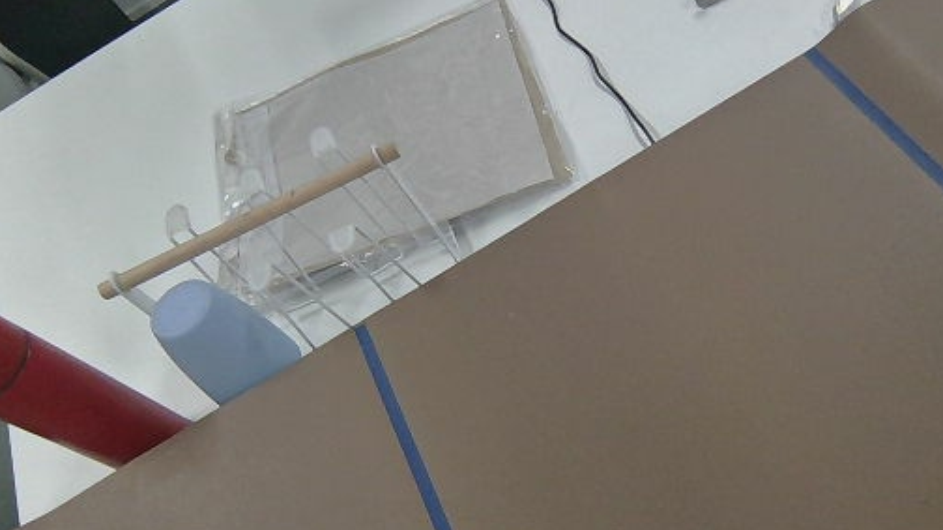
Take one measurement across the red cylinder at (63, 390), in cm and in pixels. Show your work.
Actual size ≈ 5.8 cm
Endpoints: (39, 435), (80, 361)
Apparent size = √((80 - 39)² + (435 - 361)²) = 85 px
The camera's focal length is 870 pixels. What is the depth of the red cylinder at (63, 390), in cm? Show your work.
Distance = focal length × actual size / apparent size = 870 × 5.8 / 85 = 59.4 cm
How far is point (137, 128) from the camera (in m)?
1.01
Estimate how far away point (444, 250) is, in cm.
80.0
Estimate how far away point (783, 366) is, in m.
0.55
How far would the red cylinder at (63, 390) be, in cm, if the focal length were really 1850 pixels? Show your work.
Distance = focal length × actual size / apparent size = 1850 × 5.8 / 85 = 126.2 cm
